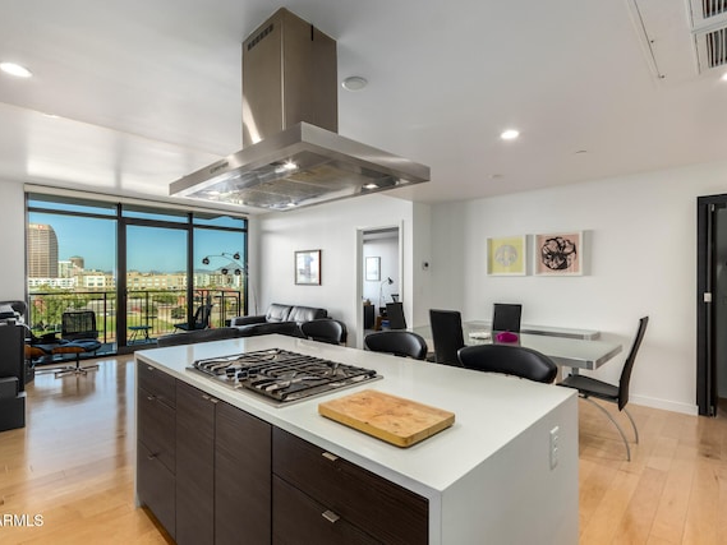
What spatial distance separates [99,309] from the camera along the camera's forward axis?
6301 mm

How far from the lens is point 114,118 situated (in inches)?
109

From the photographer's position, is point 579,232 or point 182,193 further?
point 579,232

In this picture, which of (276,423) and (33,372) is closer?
(276,423)

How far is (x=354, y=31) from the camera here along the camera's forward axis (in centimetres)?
179

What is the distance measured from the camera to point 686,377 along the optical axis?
153 inches

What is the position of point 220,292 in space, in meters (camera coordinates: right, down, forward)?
(-2.94, 0.42, 7.83)

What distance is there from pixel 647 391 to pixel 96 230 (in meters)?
7.93

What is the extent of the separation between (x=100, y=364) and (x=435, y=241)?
5.41 metres

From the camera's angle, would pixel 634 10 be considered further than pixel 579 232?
No

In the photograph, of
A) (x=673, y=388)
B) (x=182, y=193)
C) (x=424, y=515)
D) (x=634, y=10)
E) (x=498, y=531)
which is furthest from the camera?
(x=673, y=388)

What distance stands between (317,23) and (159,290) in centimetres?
642

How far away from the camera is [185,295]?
23.8ft

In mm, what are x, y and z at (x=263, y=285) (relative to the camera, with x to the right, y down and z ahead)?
(-2137, 275, 8184)

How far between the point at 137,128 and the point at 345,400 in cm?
282

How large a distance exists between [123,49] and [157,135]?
1.34 metres

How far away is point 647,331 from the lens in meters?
4.11

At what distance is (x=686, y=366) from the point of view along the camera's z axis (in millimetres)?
3879

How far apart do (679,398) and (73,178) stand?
25.2 ft

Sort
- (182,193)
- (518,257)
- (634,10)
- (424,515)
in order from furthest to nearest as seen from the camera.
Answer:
(518,257)
(182,193)
(634,10)
(424,515)

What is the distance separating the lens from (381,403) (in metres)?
1.33

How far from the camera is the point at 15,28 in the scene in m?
1.75

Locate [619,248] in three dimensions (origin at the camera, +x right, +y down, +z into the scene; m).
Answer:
(2.83, -0.27, 4.26)
